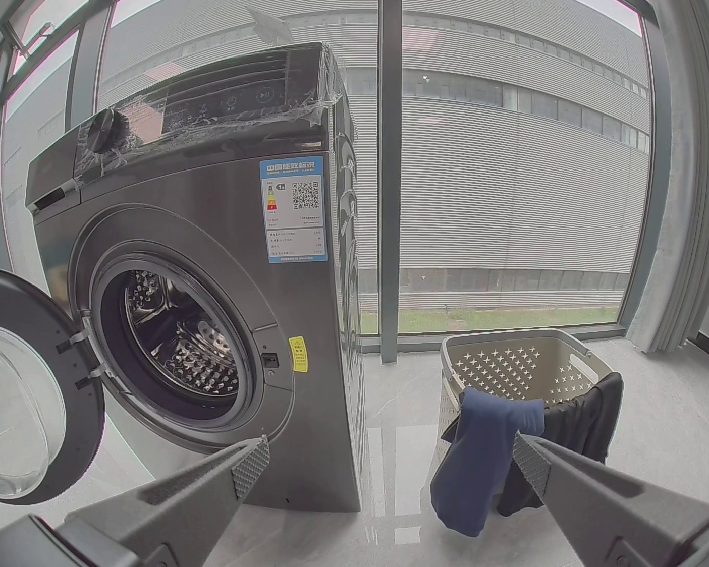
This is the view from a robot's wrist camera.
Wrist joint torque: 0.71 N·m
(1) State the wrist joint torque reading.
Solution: 0.71 N·m
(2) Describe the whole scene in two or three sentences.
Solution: A dark grey front-loading washing machine stands on a pale, shiny floor with its round door open. To its right, a light-coloured basket has a blue and a black piece of clothing hanging over its rim. Large windows behind them look out on a grey building and a strip of grass.
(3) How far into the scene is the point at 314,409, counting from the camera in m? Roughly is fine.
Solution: About 0.36 m.
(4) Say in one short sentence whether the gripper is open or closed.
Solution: The gripper is open.
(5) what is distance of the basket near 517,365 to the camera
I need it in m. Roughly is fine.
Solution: About 0.62 m.
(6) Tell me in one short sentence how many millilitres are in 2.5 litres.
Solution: There are 2,500 millilitres in 2.5 litres.
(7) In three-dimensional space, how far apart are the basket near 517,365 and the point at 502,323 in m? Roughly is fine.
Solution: About 0.62 m.
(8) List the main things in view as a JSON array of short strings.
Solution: ["washing machine", "laundry basket", "blue garment", "black garment", "window", "curtain", "gripper"]
